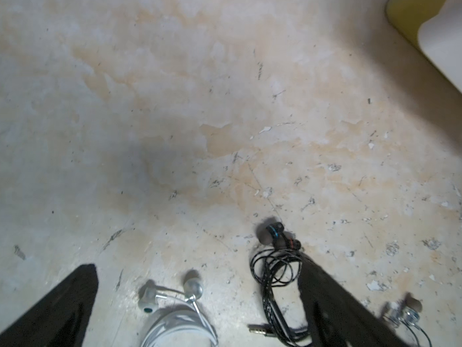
Please say distance from gripper finger tip until the white coil @ (181, 322). Report lengths in centimeters. A rough figure will do.
Answer: 11 cm.
